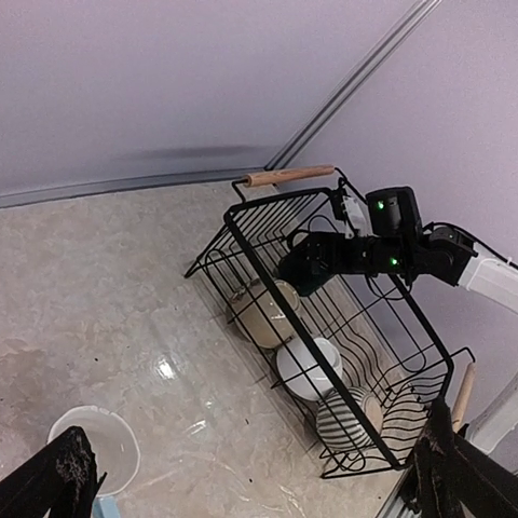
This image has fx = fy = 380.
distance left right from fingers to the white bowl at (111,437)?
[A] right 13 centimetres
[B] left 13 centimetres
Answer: B
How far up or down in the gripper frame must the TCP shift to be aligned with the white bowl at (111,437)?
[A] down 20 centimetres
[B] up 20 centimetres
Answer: A
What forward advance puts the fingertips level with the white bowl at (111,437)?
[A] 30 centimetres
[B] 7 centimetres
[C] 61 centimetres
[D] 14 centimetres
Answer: D
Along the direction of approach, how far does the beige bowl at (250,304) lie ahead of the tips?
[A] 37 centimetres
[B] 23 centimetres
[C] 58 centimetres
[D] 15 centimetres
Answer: A
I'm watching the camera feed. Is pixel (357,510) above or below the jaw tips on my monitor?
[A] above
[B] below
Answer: B
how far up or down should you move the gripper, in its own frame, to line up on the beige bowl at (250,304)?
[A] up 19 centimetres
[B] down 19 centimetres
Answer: B
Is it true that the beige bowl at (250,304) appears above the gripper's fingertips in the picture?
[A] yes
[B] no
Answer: A
